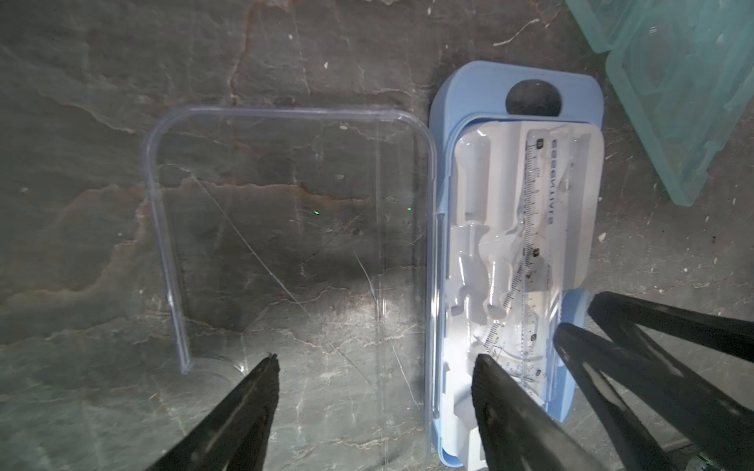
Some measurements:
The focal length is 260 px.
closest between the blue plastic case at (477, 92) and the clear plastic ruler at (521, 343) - The blue plastic case.
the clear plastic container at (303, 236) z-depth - 0.111 metres.
